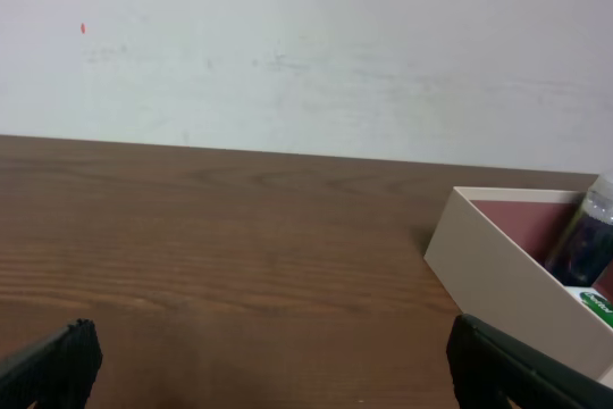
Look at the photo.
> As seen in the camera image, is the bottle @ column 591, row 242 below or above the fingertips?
Above
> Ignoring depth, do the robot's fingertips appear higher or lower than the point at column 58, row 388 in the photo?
Higher
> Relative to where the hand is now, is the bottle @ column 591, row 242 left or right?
Right
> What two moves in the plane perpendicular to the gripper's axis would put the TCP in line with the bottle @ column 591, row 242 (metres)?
0.313 metres to the right and 0.114 metres down
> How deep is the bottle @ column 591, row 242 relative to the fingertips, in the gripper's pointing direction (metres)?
0.228 metres
